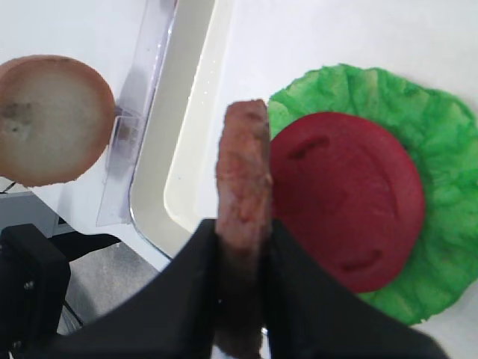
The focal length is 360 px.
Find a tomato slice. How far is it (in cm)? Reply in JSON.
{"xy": [345, 200], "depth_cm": 16.4}
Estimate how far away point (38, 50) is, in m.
0.38
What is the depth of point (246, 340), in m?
0.10
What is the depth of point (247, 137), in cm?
10.8
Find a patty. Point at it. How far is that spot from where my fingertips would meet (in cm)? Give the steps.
Where the fingertips would meet: pixel (239, 242), depth ≈ 12.2 cm
Patty: pixel (244, 180), depth ≈ 10.0 cm
Forward = object depth - fingertip depth = 10.0 - 12.2 = -2.2 cm
Right of the fingertips ≈ 0.1 cm
Down from the fingertips ≈ -2.2 cm
Straight-line distance = √(forward² + right² + down²) = √((-2.2)² + 0.1² + (-2.2)²) = 3.1 cm
